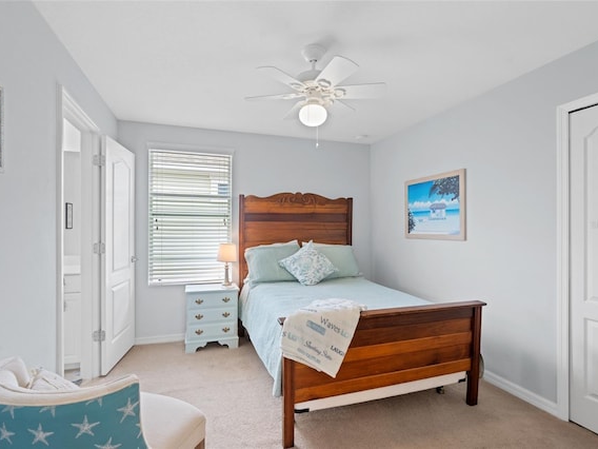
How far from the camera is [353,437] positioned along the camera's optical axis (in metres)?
2.07

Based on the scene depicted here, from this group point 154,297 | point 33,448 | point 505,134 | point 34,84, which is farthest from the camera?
point 154,297

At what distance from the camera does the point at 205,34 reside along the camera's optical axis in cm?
199

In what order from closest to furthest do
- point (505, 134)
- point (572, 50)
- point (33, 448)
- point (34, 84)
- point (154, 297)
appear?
point (33, 448)
point (34, 84)
point (572, 50)
point (505, 134)
point (154, 297)

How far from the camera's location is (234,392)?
8.55 feet

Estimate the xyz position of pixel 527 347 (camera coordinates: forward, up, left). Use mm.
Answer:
(2592, -982, -1829)

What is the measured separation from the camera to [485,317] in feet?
9.72

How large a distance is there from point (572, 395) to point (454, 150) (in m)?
2.24

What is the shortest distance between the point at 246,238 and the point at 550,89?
10.6 feet

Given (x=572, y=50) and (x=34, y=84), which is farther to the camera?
(x=572, y=50)

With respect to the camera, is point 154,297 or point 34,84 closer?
point 34,84

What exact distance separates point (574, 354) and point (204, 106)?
369 cm

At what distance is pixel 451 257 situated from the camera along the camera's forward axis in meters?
3.33

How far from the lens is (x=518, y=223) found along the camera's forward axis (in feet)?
8.75

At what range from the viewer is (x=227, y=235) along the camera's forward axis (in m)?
4.01

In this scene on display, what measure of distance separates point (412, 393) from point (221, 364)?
1779 mm

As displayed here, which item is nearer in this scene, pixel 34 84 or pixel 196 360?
pixel 34 84

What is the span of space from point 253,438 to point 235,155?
121 inches

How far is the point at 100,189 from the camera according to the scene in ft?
9.43

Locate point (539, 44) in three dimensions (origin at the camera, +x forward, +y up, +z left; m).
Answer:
(2.18, 1.21, -1.62)

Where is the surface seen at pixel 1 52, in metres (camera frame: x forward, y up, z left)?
(1.37, 0.76, 1.31)

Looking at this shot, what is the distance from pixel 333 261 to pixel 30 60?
126 inches

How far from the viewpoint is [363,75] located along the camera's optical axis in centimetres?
256
